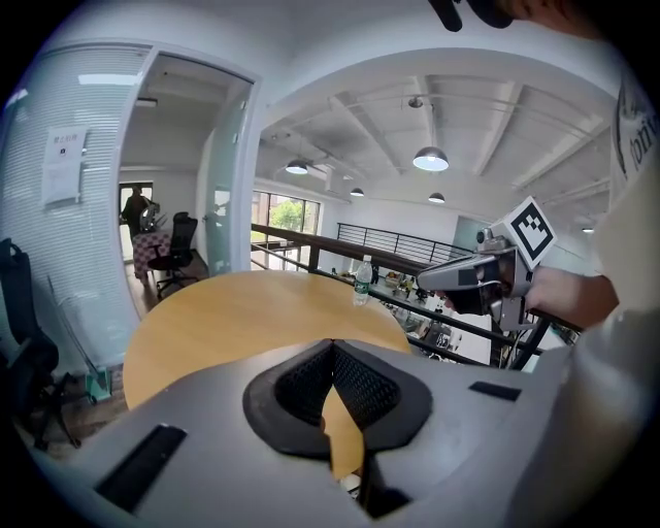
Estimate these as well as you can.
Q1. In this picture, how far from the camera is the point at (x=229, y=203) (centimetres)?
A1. 116.7 centimetres.

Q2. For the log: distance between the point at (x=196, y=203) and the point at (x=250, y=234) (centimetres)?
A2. 282.0 centimetres.

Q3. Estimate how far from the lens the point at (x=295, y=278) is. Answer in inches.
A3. 35.4 inches.

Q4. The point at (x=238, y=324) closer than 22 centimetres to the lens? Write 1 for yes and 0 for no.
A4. 0

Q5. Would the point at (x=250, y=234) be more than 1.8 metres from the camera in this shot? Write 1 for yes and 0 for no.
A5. 0

